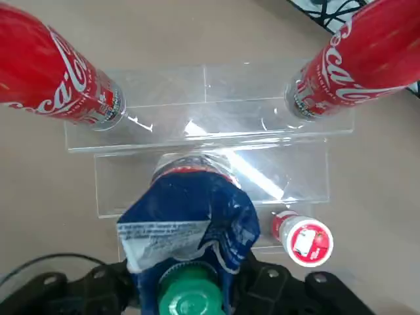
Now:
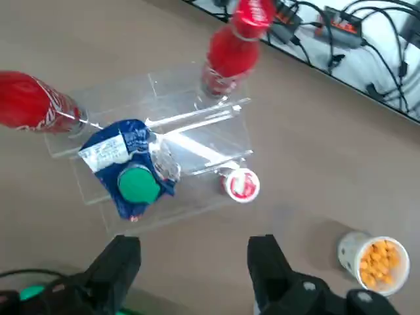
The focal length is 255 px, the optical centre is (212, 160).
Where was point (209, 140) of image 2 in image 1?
[274, 171]
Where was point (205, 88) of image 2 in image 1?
[296, 100]
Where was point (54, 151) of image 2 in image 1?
[73, 145]
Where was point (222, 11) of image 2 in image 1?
[318, 9]
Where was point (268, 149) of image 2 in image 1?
[341, 195]
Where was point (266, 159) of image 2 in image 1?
[335, 206]
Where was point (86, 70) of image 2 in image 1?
[139, 52]
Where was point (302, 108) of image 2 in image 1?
[398, 151]
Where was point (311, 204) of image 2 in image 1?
[383, 279]
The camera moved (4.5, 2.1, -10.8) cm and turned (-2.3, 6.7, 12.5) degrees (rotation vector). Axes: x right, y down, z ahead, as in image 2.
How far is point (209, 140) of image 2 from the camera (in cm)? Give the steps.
Same point in image 1: (274, 171)
Lens distortion: small
With the camera's turn undone = (274, 171) rotated by (2.3, -6.7, -12.5) degrees = (243, 151)
Shift in x = 243 - 209 = 34 px
Pixels from centre = 243 - 212 = 31 px
Depth = (focal length * move right - pixels from centre * move ahead) / shift = (255 * 4.5 - 31 * (-10.8)) / 34 = (1147.5 - (-334.8)) / 34 = 1482.3 / 34 = 43.6 cm
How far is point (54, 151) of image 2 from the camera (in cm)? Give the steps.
Same point in image 1: (73, 145)
Lens distortion: small
With the camera's turn undone = (73, 145) rotated by (2.3, -6.7, -12.5) degrees = (30, 169)
Shift in x = 30 - 54 = -24 px
Pixels from centre = 30 - 212 = -182 px
Depth = (focal length * move right - pixels from centre * move ahead) / shift = (255 * 4.5 - (-182) * (-10.8)) / (-24) = (1147.5 - 1965.6) / (-24) = -818.1 / (-24) = 34.1 cm
